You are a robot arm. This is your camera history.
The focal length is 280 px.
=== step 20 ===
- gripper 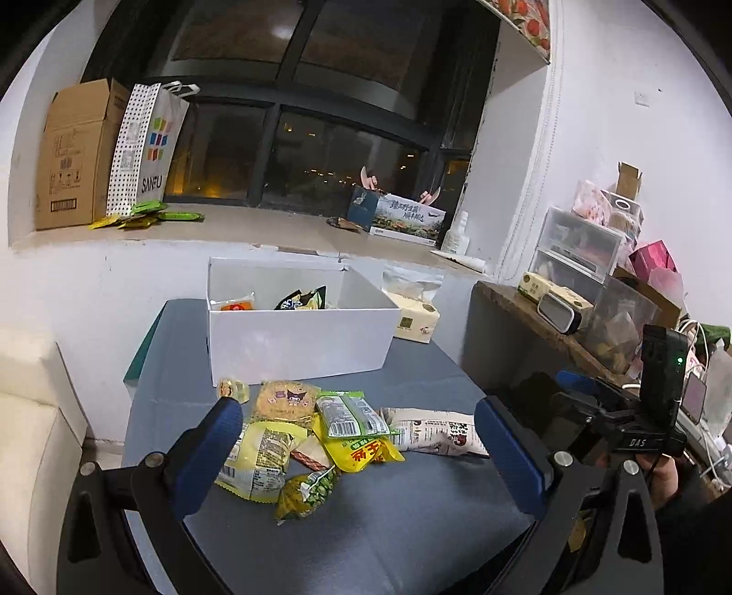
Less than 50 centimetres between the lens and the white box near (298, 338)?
Yes

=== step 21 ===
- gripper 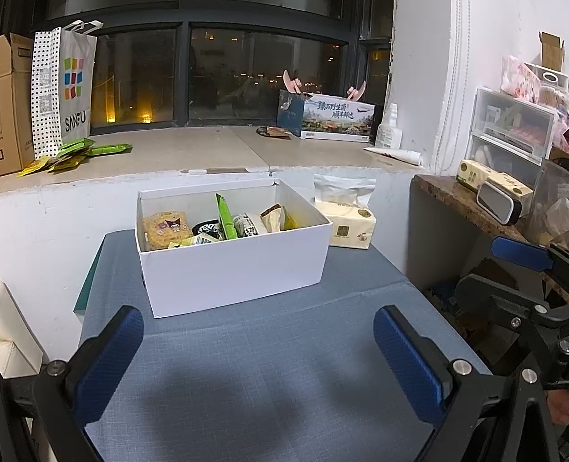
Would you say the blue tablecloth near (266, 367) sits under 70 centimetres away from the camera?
Yes

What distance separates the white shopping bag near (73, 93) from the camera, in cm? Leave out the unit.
62.4

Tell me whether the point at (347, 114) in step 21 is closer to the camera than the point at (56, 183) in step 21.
No

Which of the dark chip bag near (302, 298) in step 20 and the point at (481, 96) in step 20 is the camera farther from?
point at (481, 96) in step 20

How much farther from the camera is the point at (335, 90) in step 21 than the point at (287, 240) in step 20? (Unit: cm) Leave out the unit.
51.1

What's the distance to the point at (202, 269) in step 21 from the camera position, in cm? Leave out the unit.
35.3

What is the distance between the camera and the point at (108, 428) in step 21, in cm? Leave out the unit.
20.4

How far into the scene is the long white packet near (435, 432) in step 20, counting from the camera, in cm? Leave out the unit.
30.8

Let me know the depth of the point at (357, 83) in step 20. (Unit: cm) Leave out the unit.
84.9

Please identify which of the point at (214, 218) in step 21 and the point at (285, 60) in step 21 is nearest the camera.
point at (214, 218) in step 21

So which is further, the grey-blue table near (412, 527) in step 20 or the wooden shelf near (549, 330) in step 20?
wooden shelf

